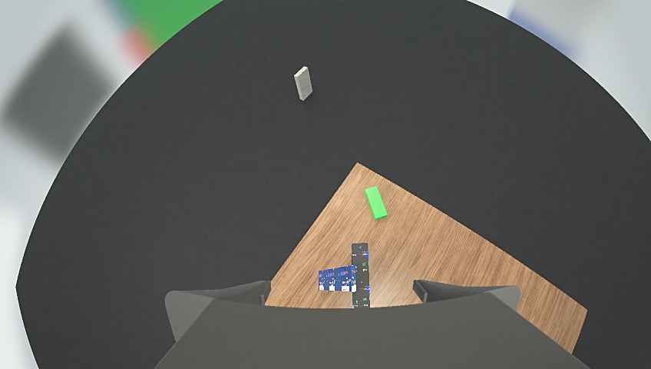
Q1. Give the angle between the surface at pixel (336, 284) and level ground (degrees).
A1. About 65°.

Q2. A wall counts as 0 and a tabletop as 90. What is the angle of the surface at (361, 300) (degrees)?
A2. About 90°.

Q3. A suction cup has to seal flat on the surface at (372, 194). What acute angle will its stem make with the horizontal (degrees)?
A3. About 89°.

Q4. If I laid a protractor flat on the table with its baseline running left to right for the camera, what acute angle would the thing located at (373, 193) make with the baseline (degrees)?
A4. About 75°.

